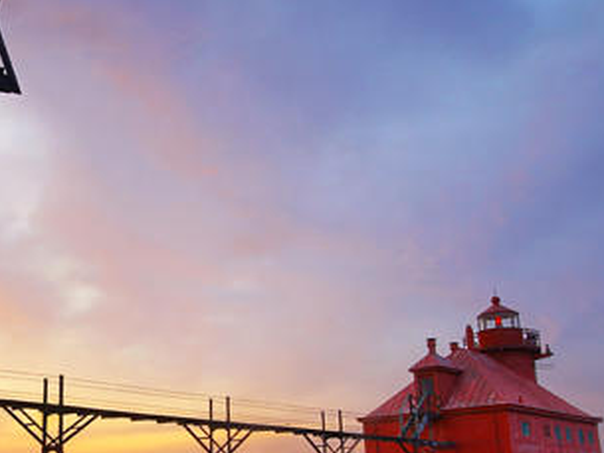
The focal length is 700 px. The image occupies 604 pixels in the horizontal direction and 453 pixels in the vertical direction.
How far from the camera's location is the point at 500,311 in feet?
135

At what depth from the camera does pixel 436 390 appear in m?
34.1

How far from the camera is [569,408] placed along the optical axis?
38.5 metres

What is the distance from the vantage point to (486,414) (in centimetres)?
3251

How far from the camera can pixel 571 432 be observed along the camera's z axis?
37.3m

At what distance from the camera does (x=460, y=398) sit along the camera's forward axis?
3355 centimetres

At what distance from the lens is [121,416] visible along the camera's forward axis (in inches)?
793

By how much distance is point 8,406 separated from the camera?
1688cm

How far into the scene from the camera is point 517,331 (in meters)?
39.9
